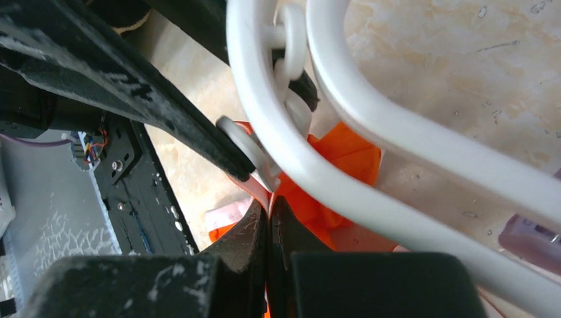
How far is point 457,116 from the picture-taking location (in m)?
0.168

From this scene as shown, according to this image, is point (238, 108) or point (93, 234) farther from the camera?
point (93, 234)

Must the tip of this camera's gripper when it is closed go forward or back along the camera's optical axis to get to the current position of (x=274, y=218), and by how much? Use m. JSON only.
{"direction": "back", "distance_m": 0.042}

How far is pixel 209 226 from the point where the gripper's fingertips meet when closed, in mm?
123

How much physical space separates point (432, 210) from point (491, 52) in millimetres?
96

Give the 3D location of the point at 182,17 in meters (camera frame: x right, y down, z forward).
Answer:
(-0.026, -0.039, 0.077)

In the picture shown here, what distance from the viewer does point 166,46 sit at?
315 millimetres

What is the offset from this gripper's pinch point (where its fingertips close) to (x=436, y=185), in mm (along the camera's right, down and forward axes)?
(99, -6, 25)

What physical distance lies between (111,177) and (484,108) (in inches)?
15.29

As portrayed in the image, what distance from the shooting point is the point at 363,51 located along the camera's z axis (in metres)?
0.198

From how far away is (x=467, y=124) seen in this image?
165 millimetres

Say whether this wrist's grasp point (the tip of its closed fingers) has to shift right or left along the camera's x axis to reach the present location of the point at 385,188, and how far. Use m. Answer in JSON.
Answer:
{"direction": "right", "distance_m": 0.074}

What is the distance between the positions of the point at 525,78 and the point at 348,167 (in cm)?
10.5

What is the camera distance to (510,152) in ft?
0.508

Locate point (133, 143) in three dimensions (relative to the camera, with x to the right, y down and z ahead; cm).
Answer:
(-17.4, -2.1, 33.6)

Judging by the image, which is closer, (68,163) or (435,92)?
(435,92)

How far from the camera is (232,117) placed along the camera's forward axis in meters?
0.263

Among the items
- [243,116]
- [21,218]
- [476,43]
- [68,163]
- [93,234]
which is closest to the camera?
[476,43]

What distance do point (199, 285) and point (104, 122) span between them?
0.400 meters

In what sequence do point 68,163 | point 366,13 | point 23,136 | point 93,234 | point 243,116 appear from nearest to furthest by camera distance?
point 366,13 < point 243,116 < point 23,136 < point 93,234 < point 68,163

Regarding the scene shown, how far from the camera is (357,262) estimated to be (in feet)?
0.111

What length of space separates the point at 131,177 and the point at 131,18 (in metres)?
0.178

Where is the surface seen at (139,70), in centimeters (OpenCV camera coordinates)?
(-2.4, -1.5, 4.9)

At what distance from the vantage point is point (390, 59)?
188 mm

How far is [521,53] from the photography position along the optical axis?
152 millimetres

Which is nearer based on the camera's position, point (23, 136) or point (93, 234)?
point (23, 136)

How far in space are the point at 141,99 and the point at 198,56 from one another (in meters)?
0.261
